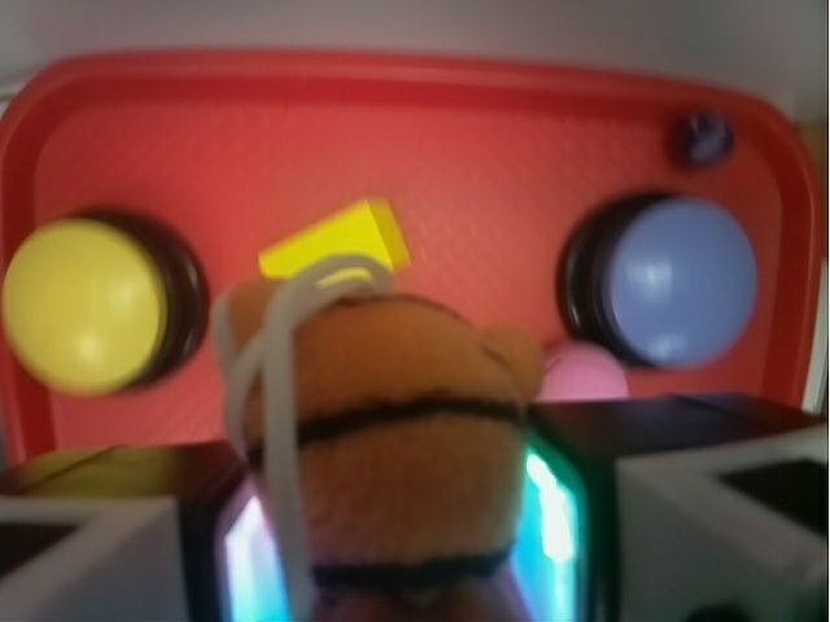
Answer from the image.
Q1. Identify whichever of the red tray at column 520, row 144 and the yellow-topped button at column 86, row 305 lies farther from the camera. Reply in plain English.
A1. Of the pair the red tray at column 520, row 144 and the yellow-topped button at column 86, row 305, the one farther out is the red tray.

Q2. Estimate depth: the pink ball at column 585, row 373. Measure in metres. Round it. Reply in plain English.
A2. The z-distance from the camera to the pink ball at column 585, row 373 is 0.18 metres.

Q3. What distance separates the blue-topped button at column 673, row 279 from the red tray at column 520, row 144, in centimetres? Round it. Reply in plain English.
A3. The 3D distance between the blue-topped button at column 673, row 279 and the red tray at column 520, row 144 comes to 9 centimetres.

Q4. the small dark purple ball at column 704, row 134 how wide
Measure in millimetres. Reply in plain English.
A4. The real width of the small dark purple ball at column 704, row 134 is roughly 24 millimetres.

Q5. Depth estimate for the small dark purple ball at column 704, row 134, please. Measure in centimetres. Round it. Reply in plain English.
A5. In camera coordinates, the small dark purple ball at column 704, row 134 has a depth of 17 centimetres.

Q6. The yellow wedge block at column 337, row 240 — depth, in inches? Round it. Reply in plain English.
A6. Relative to the camera, the yellow wedge block at column 337, row 240 sits at a depth of 7 inches.

